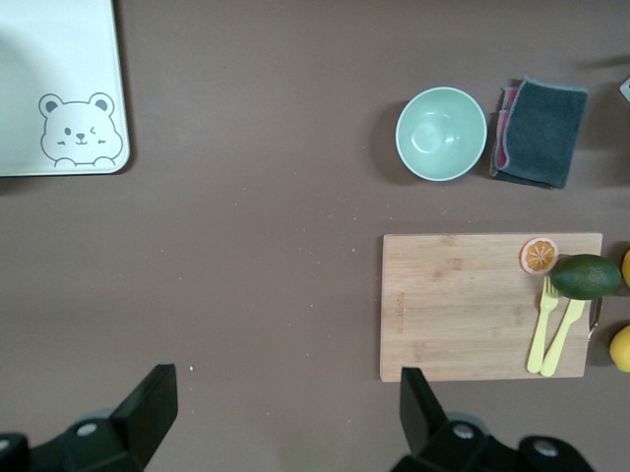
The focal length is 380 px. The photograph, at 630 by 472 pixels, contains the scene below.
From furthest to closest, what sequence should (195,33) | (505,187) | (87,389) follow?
(87,389) → (505,187) → (195,33)

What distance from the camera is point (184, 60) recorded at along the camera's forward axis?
52.4cm

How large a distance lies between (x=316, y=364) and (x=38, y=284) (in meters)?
0.45

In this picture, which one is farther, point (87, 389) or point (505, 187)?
point (87, 389)

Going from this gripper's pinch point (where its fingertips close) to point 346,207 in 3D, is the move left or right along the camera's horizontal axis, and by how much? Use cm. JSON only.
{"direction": "right", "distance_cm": 5.3}

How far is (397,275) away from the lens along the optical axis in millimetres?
572

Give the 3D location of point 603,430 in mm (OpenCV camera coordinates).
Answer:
(484, 326, 638)

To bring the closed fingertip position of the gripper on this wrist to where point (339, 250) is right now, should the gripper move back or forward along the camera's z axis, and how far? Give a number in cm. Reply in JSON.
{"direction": "forward", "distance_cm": 41.3}

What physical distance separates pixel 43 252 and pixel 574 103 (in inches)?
31.58

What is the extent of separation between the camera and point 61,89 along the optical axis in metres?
0.53

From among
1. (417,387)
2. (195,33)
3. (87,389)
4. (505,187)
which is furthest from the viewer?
(87,389)

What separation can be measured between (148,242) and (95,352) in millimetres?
204

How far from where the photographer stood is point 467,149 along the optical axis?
1.690ft

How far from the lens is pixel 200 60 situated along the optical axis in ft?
1.72

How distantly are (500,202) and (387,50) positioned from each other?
275 mm

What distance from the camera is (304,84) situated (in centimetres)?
53.2

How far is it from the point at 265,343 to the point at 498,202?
1.373ft

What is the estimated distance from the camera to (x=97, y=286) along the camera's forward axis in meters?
0.58

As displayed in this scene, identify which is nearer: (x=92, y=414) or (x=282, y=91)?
(x=282, y=91)

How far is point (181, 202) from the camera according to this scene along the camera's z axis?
561mm

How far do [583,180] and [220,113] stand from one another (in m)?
0.54

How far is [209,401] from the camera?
622mm

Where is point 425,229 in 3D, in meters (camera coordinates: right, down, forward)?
(0.163, -0.012, 0.572)

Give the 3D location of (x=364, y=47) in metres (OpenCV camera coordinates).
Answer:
(0.065, -0.263, 0.524)

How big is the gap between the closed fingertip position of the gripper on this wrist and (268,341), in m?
0.46

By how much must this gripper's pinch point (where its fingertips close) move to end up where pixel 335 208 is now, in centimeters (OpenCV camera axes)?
(3.7, -10.2, 40.1)

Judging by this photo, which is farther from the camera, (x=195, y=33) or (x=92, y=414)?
(x=92, y=414)
